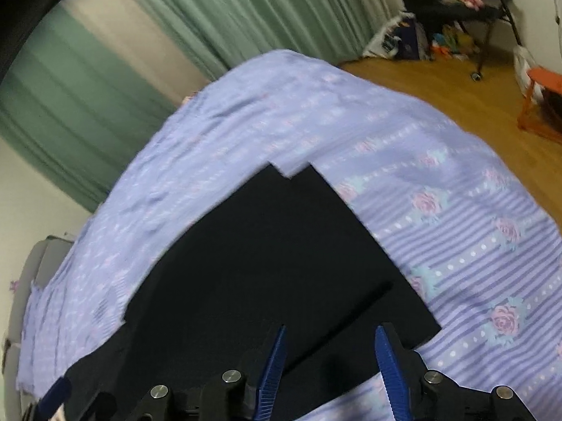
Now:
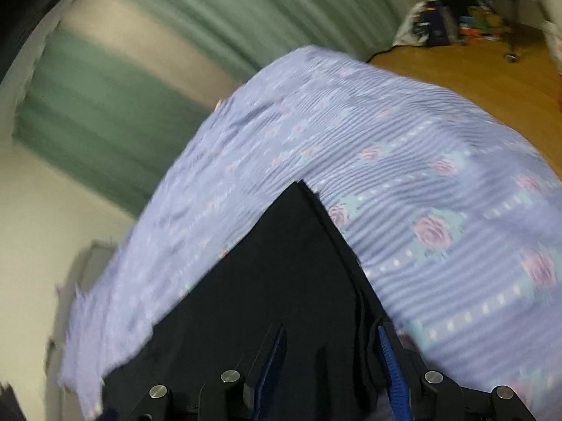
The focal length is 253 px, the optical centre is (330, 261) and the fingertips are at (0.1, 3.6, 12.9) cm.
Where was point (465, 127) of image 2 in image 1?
[443, 132]
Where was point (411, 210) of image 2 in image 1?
[408, 187]
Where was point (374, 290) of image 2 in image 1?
[383, 248]
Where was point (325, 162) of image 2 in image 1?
[323, 150]
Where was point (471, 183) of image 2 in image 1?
[450, 172]
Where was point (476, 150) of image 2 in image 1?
[452, 149]
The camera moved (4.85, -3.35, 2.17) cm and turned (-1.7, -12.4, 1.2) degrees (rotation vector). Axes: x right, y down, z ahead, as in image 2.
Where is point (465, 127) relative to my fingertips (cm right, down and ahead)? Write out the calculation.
Match in image 1: (443, 132)
Lens distortion: large, but it has little effect on this depth
Corrected for the turn = (443, 132) rotated by (1.7, 12.4, -1.2) degrees = (516, 101)
Disparity in x = 516 - 465 = 51 px
Pixels from centre = 516 - 330 = 186 px
Depth = (focal length * move right - pixels from centre * move ahead) / disparity = (253 * 4.85 - 186 * 2.17) / 51 = (1227.05 - 403.62) / 51 = 823.43 / 51 = 16.1 cm
Right of the camera ~ 10.8 cm
Down from the camera ~ -10.8 cm
From the fingertips = (right, down, depth) - fingertips = (10.8, -10.8, 16.1) - (0.1, 3.6, 12.9) = (10.7, -14.4, 3.2) cm
Would closing now pinch that exact spot? no
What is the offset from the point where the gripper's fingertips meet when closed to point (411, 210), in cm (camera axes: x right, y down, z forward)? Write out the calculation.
Match in image 1: (408, 187)
Lens distortion: small
Corrected for the turn = (408, 187) rotated by (1.7, 12.4, -1.2) degrees = (473, 169)
Disparity in x = 473 - 411 = 62 px
Pixels from centre = 473 - 330 = 143 px
Depth = (focal length * move right - pixels from centre * move ahead) / disparity = (253 * 4.85 - 143 * 2.17) / 62 = (1227.05 - 310.31) / 62 = 916.74 / 62 = 14.8 cm
Right of the camera ~ 4.9 cm
Down from the camera ~ -3.1 cm
From the fingertips = (right, down, depth) - fingertips = (4.9, -3.1, 14.8) - (0.1, 3.6, 12.9) = (4.8, -6.7, 1.9) cm
Would closing now pinch that exact spot? no
